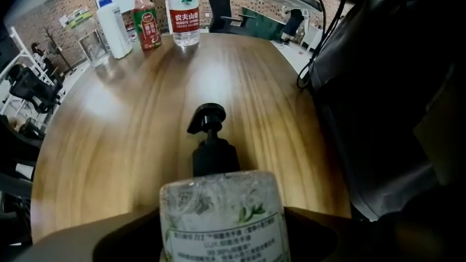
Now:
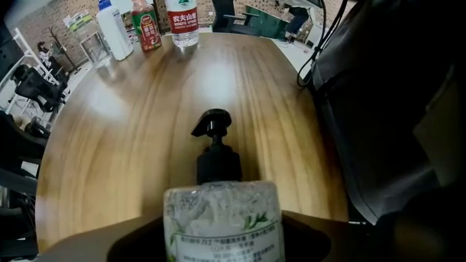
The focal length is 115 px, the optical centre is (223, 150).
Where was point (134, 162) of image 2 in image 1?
[137, 162]
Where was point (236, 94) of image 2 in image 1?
[240, 93]
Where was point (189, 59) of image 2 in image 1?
[191, 58]
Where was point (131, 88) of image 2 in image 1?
[132, 86]
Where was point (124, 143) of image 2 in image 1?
[126, 142]
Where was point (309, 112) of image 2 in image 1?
[309, 111]
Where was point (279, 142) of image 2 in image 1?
[284, 140]
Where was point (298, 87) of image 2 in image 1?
[297, 88]
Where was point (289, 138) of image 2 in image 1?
[294, 136]
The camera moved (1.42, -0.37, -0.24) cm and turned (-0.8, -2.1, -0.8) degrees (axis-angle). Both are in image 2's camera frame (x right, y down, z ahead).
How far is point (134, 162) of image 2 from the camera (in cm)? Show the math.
In image 1: (137, 162)
Lens distortion: too large to triangulate
Estimated depth: about 12.0 cm
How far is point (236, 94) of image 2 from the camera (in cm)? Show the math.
In image 1: (240, 93)
Lens distortion: small
Corrected for the turn = (240, 93) rotated by (0.8, 2.1, 0.8) degrees = (245, 91)
Parallax in x = 245 - 236 = 9 px, too small to triangulate
Estimated depth: about 17.1 cm
